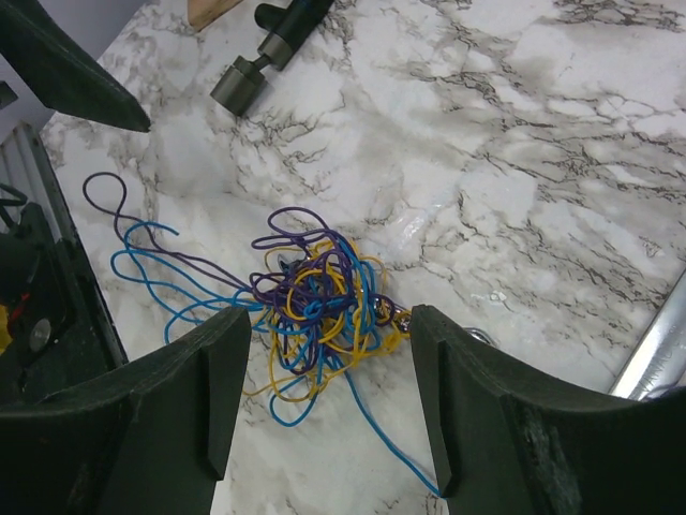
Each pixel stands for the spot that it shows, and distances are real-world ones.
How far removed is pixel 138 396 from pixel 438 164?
0.21m

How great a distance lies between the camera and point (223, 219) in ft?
1.05

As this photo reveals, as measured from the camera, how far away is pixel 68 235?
428mm

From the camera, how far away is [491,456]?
0.235 feet

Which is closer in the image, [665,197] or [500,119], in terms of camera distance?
[665,197]

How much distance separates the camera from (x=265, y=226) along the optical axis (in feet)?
0.98

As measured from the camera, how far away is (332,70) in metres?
0.32

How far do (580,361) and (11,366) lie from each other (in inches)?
18.27

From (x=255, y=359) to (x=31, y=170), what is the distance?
1.500ft

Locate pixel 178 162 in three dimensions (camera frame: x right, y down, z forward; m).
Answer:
(-0.150, -0.087, 0.375)

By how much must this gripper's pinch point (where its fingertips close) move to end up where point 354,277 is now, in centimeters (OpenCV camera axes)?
(1.0, -1.1, 6.4)

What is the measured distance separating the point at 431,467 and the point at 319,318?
0.09 metres

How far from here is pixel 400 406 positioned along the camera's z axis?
21.2 cm

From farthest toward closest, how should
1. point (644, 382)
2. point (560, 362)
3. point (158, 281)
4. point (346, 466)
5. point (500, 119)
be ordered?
point (158, 281) → point (500, 119) → point (346, 466) → point (560, 362) → point (644, 382)

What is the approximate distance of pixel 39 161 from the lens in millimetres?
519

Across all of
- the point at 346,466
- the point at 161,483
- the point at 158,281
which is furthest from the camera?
the point at 158,281

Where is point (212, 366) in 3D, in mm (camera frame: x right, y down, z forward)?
(-34, 27, 108)

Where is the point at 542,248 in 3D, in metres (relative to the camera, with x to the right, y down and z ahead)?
(0.097, -0.006, 0.205)

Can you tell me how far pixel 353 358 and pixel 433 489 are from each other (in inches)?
2.80

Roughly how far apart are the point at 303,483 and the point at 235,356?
0.13 meters

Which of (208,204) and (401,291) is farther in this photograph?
(208,204)

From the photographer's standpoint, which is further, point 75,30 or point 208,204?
point 75,30

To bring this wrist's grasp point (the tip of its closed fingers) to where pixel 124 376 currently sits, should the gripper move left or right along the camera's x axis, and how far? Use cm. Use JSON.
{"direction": "left", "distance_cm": 3.9}

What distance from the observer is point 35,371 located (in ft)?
1.21

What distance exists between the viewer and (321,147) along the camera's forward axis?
0.30 m

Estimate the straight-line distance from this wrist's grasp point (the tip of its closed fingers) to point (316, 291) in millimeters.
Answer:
65

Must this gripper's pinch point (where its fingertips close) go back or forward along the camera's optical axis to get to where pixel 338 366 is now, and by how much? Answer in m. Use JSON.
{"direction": "forward", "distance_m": 0.079}
